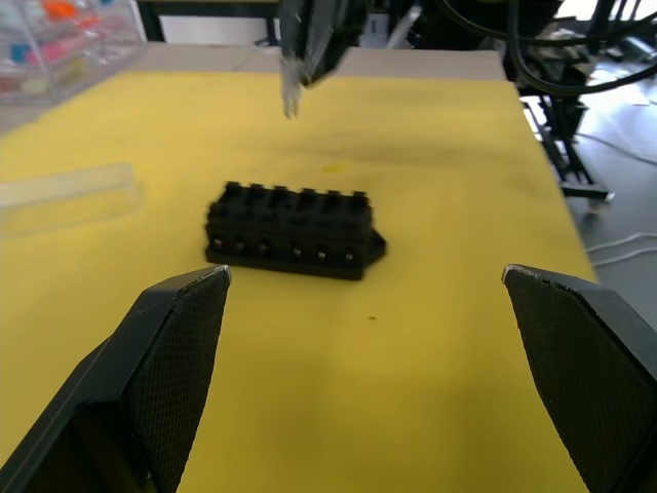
The box at [295, 231], length end to end? Round it. Say it as you would aloud.
=> Ten centimetres.
Guess how far the box at [295, 231] is from the lens. Round it. Say it as you would aloud.
=> Twenty-one centimetres.
For a two-finger grasp, how wide is the box at [295, 231]? Round it. Say it as you would aloud.
=> Five centimetres.
